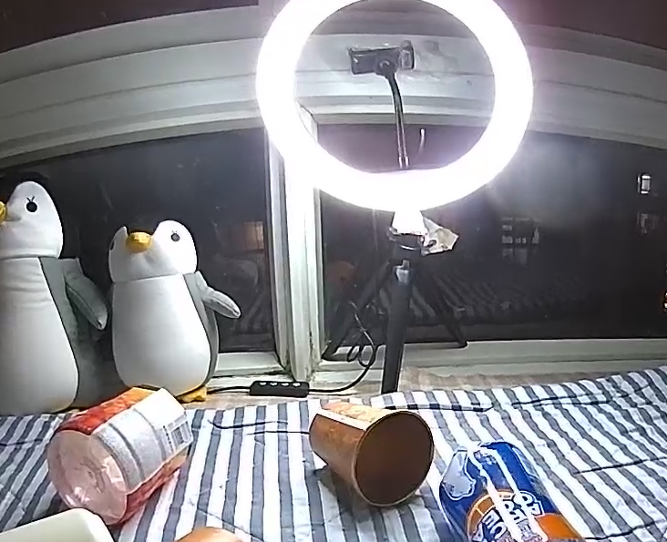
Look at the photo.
**So how far away from us is pixel (x=559, y=193) in this picture? Reply in plain English.**
It's roughly 28.8 inches from the lens.

**Depth of pixel (x=364, y=37) from the viewer? Reply in plain English.**
Maybe 23.9 inches.

**Between pixel (x=494, y=182) and pixel (x=142, y=77), which is at greater depth? Reply in plain English.**
Pixel (x=494, y=182).

